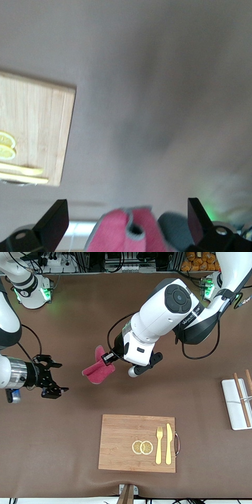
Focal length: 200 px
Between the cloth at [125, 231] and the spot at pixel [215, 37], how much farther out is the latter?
120 mm.
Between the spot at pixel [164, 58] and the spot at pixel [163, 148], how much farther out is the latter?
151 mm.
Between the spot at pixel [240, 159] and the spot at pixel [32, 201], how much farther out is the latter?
86 mm.
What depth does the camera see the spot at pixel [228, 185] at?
658 mm.
